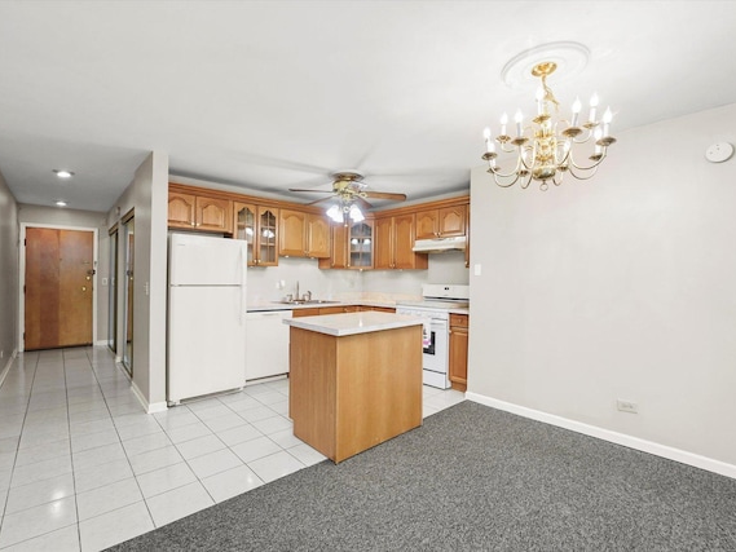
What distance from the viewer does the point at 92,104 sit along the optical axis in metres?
2.42

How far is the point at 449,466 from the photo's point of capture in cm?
249

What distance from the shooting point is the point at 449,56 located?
1883mm

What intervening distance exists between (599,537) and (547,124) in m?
2.10

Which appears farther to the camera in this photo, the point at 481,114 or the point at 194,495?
the point at 481,114

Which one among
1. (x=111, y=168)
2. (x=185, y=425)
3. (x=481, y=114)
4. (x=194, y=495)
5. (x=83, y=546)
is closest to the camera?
(x=83, y=546)

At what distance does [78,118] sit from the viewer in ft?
8.65

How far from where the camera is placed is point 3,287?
4146 mm

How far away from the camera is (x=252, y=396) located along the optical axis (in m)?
3.87

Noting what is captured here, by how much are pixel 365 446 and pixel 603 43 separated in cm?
280

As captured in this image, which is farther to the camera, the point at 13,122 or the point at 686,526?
the point at 13,122

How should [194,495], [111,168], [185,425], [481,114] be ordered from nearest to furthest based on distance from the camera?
[194,495] → [481,114] → [185,425] → [111,168]

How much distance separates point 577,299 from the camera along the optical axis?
3098mm

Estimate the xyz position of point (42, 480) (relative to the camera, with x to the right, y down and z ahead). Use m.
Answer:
(-2.02, 1.27, 2.21)

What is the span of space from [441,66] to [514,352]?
259 cm

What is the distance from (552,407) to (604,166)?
2076 millimetres

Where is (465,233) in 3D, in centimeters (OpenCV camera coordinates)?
(116, -51, 442)

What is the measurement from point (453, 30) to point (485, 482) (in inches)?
99.4

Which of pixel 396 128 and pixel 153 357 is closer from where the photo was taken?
pixel 396 128

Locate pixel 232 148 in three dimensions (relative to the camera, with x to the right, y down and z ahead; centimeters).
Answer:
(-123, -116, 327)

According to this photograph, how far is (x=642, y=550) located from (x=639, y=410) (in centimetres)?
129

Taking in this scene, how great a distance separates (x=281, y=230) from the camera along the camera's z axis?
4922 mm

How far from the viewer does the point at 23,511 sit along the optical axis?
6.30 feet
